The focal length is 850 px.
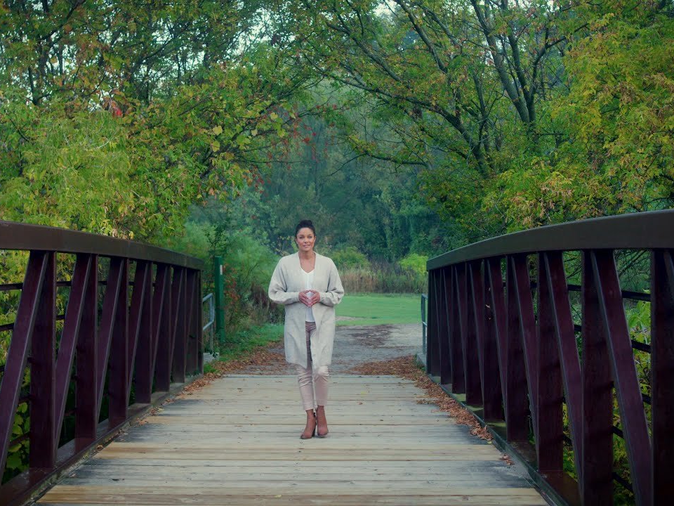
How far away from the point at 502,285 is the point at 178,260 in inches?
123

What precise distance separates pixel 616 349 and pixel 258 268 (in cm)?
1459

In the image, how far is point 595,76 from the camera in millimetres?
10267

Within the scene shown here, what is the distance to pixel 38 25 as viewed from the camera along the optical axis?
11.5 metres

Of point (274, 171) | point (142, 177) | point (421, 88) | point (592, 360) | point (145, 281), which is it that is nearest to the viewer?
point (592, 360)

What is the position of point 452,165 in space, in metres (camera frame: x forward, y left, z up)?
(14.22, -1.92, 1.45)

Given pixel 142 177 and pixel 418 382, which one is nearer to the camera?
pixel 418 382

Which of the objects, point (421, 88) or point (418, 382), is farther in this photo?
point (421, 88)

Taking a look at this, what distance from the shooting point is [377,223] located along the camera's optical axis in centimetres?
4187

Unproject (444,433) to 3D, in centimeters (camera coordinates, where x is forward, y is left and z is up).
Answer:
(564, -71, -119)

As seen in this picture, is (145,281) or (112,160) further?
(112,160)

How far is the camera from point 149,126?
12.2 meters

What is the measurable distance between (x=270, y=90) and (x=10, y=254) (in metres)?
7.46

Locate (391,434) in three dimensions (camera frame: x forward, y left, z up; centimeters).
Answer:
(559, -36, -119)

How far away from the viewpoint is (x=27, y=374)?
24.0 feet

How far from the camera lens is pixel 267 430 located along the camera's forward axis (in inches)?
227

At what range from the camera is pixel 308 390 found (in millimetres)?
5661

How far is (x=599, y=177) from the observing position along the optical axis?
9843mm

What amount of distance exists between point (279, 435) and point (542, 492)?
2.08 m

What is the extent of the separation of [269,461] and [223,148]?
939cm

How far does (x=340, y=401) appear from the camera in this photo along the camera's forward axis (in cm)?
716

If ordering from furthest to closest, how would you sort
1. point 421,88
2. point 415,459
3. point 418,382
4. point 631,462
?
point 421,88
point 418,382
point 415,459
point 631,462

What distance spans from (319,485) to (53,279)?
5.35 ft
